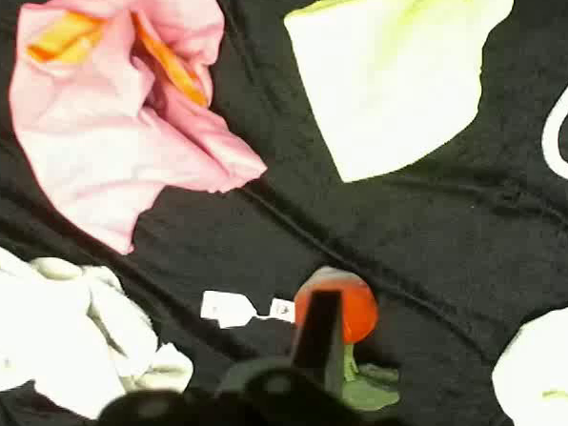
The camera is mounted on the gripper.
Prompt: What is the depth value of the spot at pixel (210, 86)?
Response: I'd estimate 62.3 centimetres.

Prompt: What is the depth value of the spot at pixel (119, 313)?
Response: I'd estimate 71.8 centimetres.

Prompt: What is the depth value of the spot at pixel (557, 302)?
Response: I'd estimate 72.4 centimetres.

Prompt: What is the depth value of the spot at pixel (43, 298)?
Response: I'd estimate 70.5 centimetres.

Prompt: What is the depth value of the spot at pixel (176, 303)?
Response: I'd estimate 74.4 centimetres.

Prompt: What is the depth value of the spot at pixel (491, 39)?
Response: I'd estimate 60.1 centimetres.

